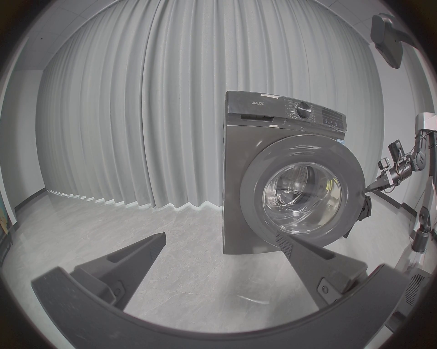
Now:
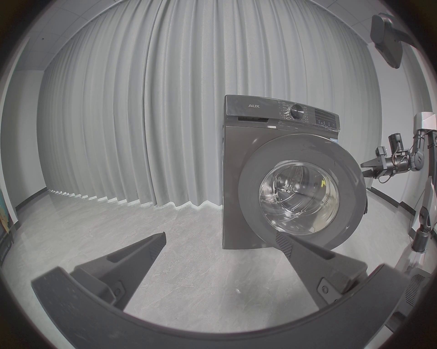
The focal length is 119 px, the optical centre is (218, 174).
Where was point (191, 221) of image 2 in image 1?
[190, 224]
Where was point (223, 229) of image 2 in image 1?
[224, 235]
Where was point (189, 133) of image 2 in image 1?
[188, 133]
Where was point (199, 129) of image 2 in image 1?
[199, 128]
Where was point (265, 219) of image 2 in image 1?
[268, 224]
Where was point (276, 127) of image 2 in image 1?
[282, 126]
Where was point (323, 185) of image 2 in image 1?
[328, 188]
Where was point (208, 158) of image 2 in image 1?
[208, 159]
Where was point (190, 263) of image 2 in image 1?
[189, 269]
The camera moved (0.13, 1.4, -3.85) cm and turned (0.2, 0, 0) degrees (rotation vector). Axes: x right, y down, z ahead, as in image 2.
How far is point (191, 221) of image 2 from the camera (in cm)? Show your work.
Same point in image 1: (190, 224)
Lens distortion: small
Corrected for the turn = (190, 224) rotated by (-0.2, 0, 0) degrees = (190, 224)
Parallax in y = 224 - 221 = 3 px, too small to triangulate
Depth by eye ≈ 93.4 cm
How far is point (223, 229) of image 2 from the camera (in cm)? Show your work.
Same point in image 1: (224, 235)
Lens distortion: small
Corrected for the turn = (224, 235) rotated by (-0.2, 0, 0) degrees = (224, 236)
Parallax in y = 236 - 229 = 7 px, too small to triangulate
Depth by eye ≈ 60.0 cm
